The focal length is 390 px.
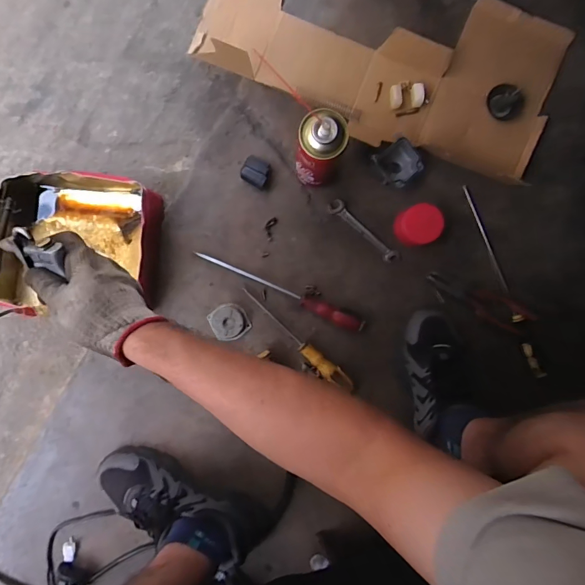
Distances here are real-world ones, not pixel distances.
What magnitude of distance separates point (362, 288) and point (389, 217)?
137mm

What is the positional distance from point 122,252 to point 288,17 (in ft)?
1.590

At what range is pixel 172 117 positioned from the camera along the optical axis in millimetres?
680

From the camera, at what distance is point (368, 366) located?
0.698 m

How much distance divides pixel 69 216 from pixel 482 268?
0.744m

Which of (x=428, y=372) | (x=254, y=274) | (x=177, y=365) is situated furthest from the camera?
(x=254, y=274)

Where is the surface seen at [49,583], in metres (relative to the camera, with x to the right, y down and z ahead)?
(-0.425, 0.509, 0.678)

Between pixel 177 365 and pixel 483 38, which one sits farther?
pixel 483 38

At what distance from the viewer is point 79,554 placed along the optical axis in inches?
27.17

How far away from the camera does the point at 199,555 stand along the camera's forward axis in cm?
51.2

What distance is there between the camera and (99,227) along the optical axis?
680mm

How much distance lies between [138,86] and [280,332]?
1.644 ft

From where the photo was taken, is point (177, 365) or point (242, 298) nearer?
point (177, 365)

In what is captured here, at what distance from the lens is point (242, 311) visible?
666mm

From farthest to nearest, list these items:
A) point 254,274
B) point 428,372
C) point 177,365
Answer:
point 254,274 → point 428,372 → point 177,365

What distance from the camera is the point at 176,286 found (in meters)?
0.672

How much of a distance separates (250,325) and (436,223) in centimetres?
34.8

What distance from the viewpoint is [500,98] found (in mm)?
644

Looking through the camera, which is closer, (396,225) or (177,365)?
(177,365)

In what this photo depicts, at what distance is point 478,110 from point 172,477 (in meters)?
0.829

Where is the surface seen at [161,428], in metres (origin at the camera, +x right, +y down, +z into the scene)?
(-0.229, 0.239, 0.679)

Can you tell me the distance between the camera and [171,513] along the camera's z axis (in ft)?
1.901

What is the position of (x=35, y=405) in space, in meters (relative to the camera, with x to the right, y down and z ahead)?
(-0.455, 0.200, 0.687)
